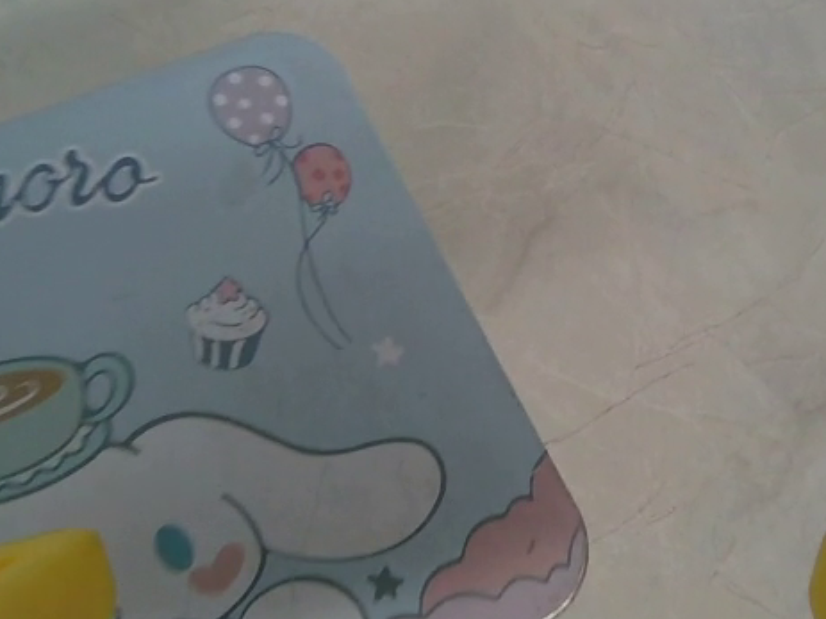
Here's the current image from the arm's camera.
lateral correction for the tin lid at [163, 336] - Left.
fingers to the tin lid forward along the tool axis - 4 centimeters.
